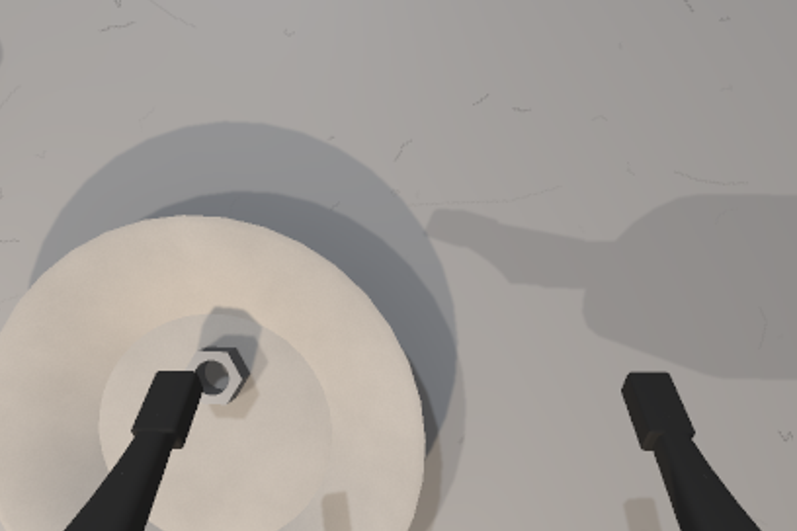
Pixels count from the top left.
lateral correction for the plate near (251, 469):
left
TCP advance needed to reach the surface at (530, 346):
6.0 cm
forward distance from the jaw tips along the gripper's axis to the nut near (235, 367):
4.7 cm
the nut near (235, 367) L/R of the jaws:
left
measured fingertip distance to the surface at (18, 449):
16.5 cm
